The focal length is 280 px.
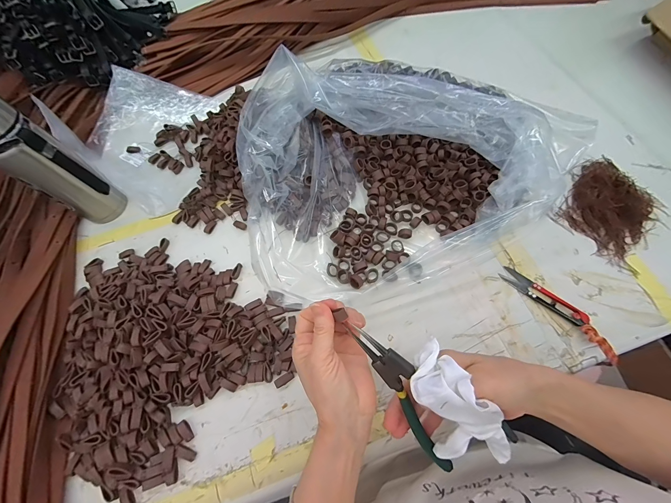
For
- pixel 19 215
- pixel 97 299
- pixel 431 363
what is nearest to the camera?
pixel 431 363

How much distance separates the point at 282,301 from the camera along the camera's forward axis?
388 millimetres

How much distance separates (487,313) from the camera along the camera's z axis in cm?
36.3

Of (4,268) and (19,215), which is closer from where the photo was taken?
(4,268)

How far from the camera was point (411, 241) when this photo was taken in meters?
0.414

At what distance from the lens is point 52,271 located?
41.5cm

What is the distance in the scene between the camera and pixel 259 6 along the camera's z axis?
57.3cm

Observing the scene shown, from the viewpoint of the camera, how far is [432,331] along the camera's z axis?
0.357 meters

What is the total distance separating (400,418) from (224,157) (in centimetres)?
43.4

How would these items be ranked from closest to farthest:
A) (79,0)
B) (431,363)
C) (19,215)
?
(431,363)
(19,215)
(79,0)

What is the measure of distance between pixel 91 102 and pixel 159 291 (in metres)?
0.476

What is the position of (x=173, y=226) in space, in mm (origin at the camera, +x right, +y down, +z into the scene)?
(-259, -40, 454)

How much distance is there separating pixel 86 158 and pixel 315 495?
1.996 feet

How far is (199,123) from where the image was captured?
53.5 centimetres

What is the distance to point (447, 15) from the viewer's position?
594 millimetres

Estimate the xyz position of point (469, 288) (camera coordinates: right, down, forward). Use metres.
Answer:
(0.178, 0.049, 0.379)

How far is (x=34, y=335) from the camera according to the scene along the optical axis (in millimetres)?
371

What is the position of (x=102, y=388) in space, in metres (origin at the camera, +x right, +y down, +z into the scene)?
(-0.276, 0.163, 0.338)

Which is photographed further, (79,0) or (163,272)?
(79,0)

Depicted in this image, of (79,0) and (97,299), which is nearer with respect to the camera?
(97,299)

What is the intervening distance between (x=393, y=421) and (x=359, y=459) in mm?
45

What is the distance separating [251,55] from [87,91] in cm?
33.8

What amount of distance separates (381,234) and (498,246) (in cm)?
16.2
